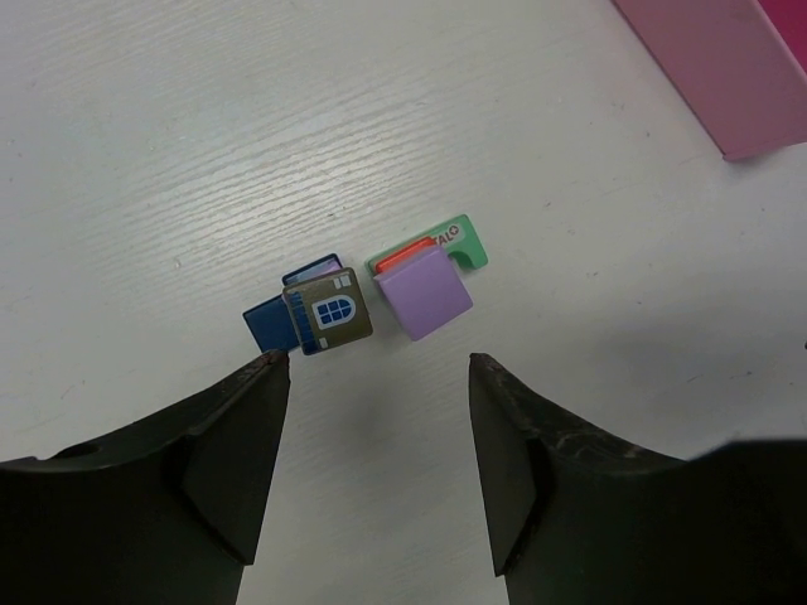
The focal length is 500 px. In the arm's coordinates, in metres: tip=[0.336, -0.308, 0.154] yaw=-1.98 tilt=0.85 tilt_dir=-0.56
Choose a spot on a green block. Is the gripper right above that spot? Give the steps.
Green block: pixel (455, 233)
Spot straight below the gripper: (360, 343)
Error right in the image: about 0.056 m
Error up in the image: about 0.052 m
Image right, in the arm's axes = (cos(yaw), sin(yaw)) = (cos(-1.98), sin(-1.98)) = (-0.398, -0.917)
Image up, in the arm's axes = (-sin(yaw), cos(yaw)) = (0.917, -0.398)
Move = error right * image right + error up * image up = 0.056 * (-0.398, -0.917) + 0.052 * (0.917, -0.398) = (0.025, -0.072) m
Target = tip + move = (0.336, -0.308) + (0.025, -0.072) = (0.361, -0.380) m
Distance to move = sqrt(0.025^2 + (-0.072)^2) = 0.076 m
Lined up (within 0.02 m)? 0.076 >= 0.02, so no
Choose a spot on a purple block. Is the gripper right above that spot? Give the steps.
Purple block: pixel (426, 295)
Spot straight below the gripper: (360, 343)
Error right in the image: about 0.027 m
Error up in the image: about 0.020 m
Image right, in the arm's axes = (cos(yaw), sin(yaw)) = (cos(-1.98), sin(-1.98)) = (-0.398, -0.917)
Image up, in the arm's axes = (-sin(yaw), cos(yaw)) = (0.917, -0.398)
Move = error right * image right + error up * image up = 0.027 * (-0.398, -0.917) + 0.020 * (0.917, -0.398) = (0.008, -0.033) m
Target = tip + move = (0.336, -0.308) + (0.008, -0.033) = (0.344, -0.341) m
Distance to move = sqrt(0.008^2 + (-0.033)^2) = 0.034 m
Lined up (within 0.02 m)? 0.034 >= 0.02, so no
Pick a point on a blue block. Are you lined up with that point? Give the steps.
Blue block: pixel (270, 324)
Spot straight below the gripper: (360, 343)
Error right in the image: about -0.042 m
Error up in the image: about 0.003 m
Image right, in the arm's axes = (cos(yaw), sin(yaw)) = (cos(-1.98), sin(-1.98)) = (-0.398, -0.917)
Image up, in the arm's axes = (-sin(yaw), cos(yaw)) = (0.917, -0.398)
Move = error right * image right + error up * image up = -0.042 * (-0.398, -0.917) + 0.003 * (0.917, -0.398) = (0.019, 0.037) m
Target = tip + move = (0.336, -0.308) + (0.019, 0.037) = (0.355, -0.271) m
Distance to move = sqrt(0.019^2 + 0.037^2) = 0.042 m
Lined up (within 0.02 m)? 0.042 >= 0.02, so no
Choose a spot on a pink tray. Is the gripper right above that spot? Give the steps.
Pink tray: pixel (733, 56)
Spot straight below the gripper: (360, 343)
Error right in the image: about 0.197 m
Error up in the image: about 0.144 m
Image right, in the arm's axes = (cos(yaw), sin(yaw)) = (cos(-1.98), sin(-1.98)) = (-0.398, -0.917)
Image up, in the arm's axes = (-sin(yaw), cos(yaw)) = (0.917, -0.398)
Move = error right * image right + error up * image up = 0.197 * (-0.398, -0.917) + 0.144 * (0.917, -0.398) = (0.054, -0.238) m
Target = tip + move = (0.336, -0.308) + (0.054, -0.238) = (0.390, -0.546) m
Distance to move = sqrt(0.054^2 + (-0.238)^2) = 0.244 m
Lined up (within 0.02 m)? 0.244 >= 0.02, so no
